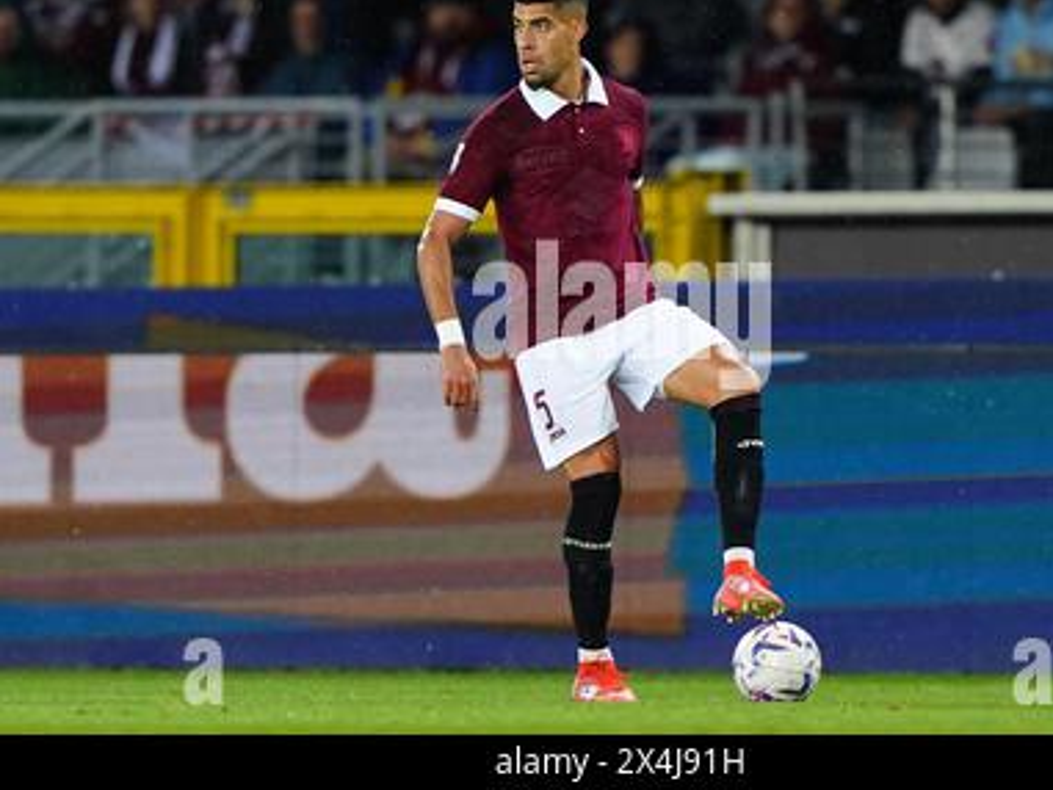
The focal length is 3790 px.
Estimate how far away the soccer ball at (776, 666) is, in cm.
1035.9
